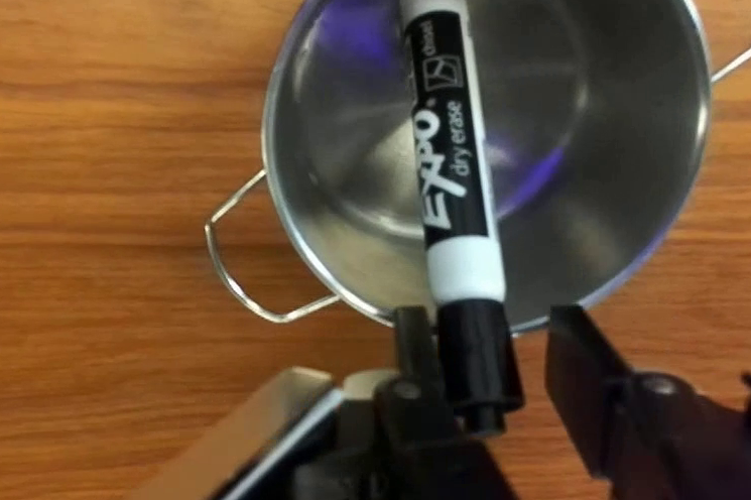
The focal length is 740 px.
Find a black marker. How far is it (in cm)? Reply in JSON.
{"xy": [453, 139], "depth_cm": 16.1}
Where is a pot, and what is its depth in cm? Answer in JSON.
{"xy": [640, 110], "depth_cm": 17.1}
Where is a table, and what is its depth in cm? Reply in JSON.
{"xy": [31, 160], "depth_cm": 21.1}
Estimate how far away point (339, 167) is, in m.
0.208
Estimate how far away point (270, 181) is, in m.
0.148
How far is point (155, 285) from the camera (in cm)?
22.6
